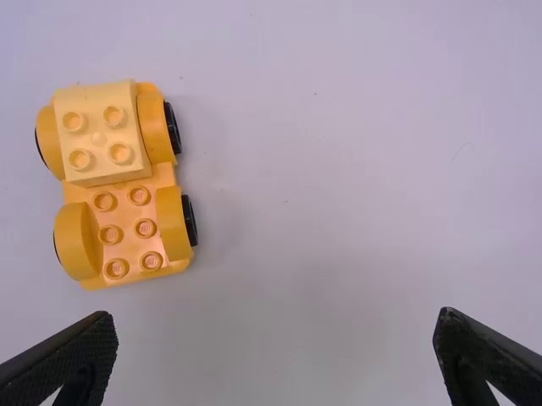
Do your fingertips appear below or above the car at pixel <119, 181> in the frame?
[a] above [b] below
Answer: [b] below
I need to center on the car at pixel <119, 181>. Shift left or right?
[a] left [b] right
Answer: [a] left
